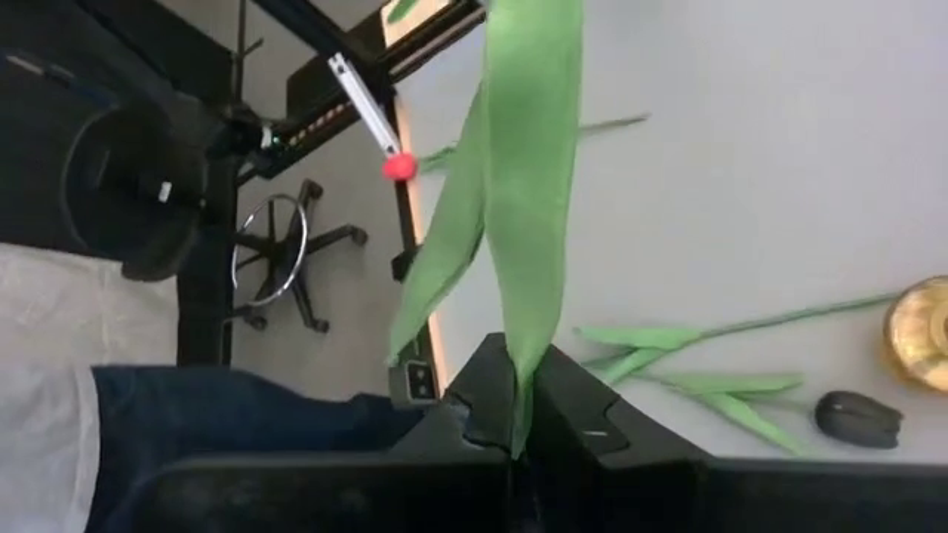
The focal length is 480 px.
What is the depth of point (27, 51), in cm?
185.0
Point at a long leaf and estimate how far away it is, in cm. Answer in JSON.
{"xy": [535, 27], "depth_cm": 7.3}
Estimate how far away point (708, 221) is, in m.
0.422
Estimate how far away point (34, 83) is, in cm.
183.3
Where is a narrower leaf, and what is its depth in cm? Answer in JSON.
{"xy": [699, 384], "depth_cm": 38.9}
